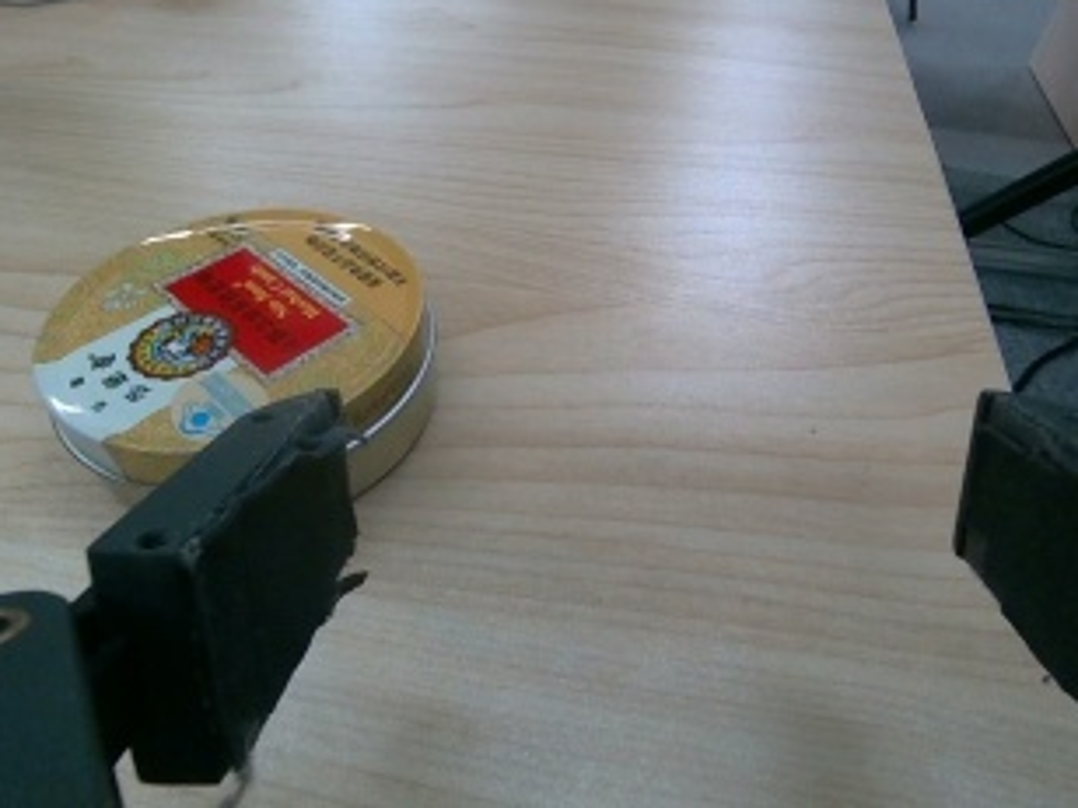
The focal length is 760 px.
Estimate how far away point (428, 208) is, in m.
0.213
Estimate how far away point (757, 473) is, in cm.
15.1
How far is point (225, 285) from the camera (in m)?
0.149
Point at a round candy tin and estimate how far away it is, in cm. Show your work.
Pixel: (257, 309)
Opposite edges: (40, 337), (432, 356)
Size in pixels = √((432 − 40)² + (356 − 337)²) = 392 px
Physical size ≈ 7.0 cm
Distance from the camera = focal length × physical size / size in pixels = 760 × 7.0 / 392 = 13.6 cm
